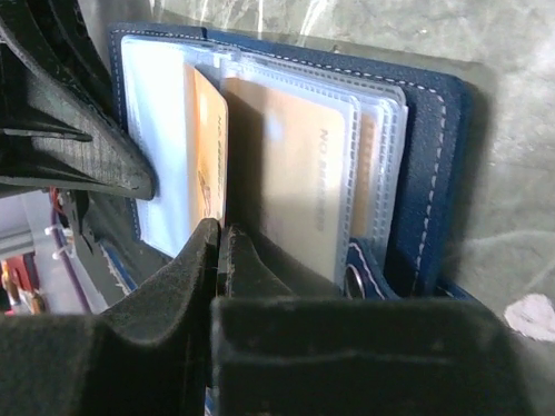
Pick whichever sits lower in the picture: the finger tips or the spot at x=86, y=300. the spot at x=86, y=300
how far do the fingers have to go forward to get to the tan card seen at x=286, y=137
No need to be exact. 1cm
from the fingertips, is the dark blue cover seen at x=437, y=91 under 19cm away yep
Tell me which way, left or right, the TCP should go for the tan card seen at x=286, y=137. right
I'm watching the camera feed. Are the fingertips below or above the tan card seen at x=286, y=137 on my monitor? below
